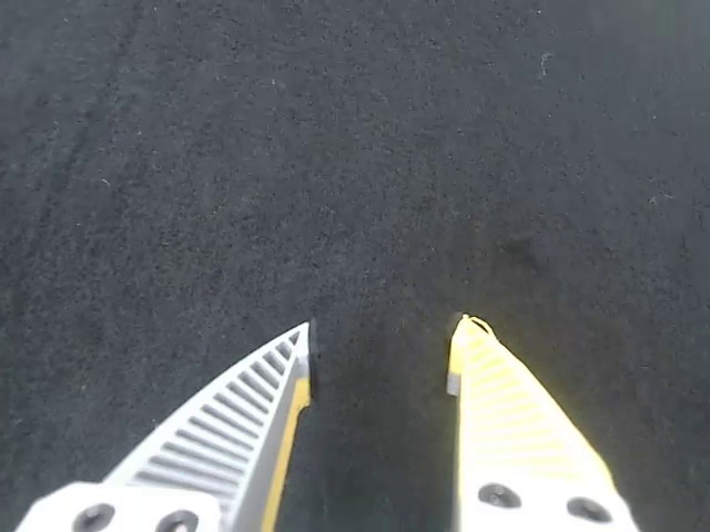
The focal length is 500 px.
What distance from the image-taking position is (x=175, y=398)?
0.16m

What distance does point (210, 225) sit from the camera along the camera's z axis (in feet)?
0.58

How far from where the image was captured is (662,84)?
0.778 feet

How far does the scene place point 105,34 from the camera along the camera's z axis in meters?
0.19

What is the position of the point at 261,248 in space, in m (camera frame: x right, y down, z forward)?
(-0.029, -0.004, 0.176)

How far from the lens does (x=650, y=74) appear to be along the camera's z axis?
238mm

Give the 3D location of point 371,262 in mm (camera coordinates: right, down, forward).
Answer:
(10, 1, 182)

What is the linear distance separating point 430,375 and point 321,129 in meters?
0.10

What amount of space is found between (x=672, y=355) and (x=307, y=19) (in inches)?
7.79

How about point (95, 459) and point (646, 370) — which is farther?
point (646, 370)

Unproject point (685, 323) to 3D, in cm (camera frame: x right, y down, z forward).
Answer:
(13.4, 2.5, 19.9)

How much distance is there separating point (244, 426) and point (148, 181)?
0.11 meters

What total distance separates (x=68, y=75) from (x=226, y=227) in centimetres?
8.1

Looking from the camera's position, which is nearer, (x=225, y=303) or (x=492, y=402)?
(x=492, y=402)

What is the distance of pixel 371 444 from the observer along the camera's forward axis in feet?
0.53

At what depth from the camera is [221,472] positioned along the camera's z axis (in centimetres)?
8.4

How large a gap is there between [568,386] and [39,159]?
20.1 centimetres

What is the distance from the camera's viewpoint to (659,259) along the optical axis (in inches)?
8.10

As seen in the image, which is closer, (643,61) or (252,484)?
(252,484)

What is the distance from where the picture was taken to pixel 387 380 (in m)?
0.17

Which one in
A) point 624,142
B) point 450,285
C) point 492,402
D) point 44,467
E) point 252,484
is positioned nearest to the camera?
point 252,484

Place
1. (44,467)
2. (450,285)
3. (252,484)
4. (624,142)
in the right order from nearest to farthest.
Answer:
(252,484) < (44,467) < (450,285) < (624,142)
